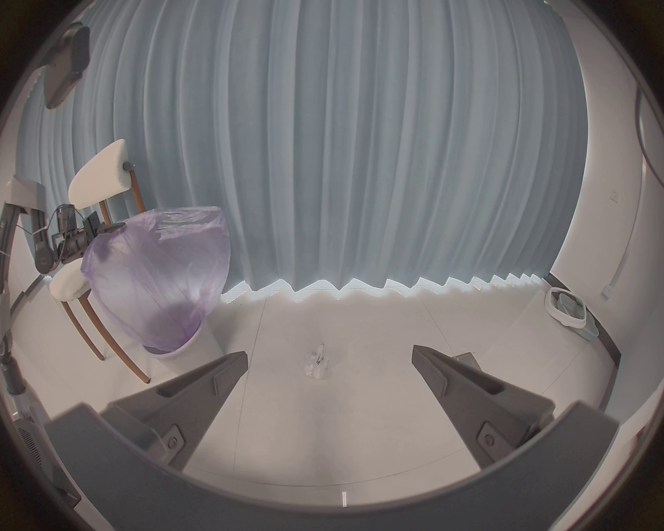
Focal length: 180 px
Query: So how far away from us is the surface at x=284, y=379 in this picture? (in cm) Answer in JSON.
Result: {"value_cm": 53.0}
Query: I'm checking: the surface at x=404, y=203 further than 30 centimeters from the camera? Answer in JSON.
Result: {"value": true}
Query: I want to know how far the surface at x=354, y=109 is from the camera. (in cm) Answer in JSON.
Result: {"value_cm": 47.2}
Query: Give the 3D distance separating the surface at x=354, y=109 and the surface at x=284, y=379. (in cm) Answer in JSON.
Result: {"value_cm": 93.1}
